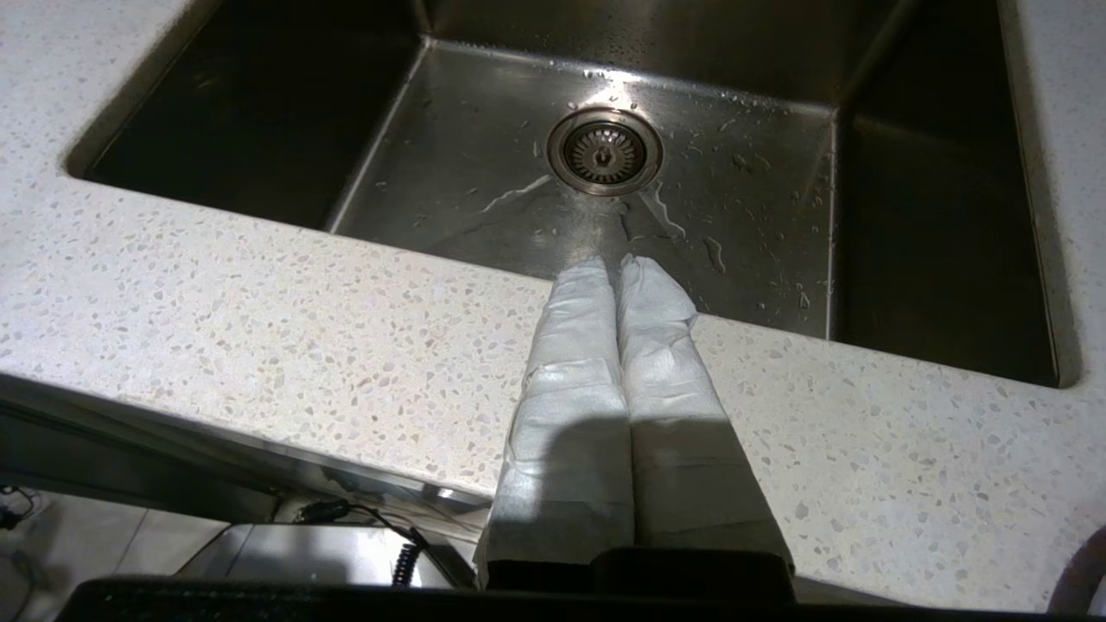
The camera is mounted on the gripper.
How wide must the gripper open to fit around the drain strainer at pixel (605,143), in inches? Roughly 4.8 inches
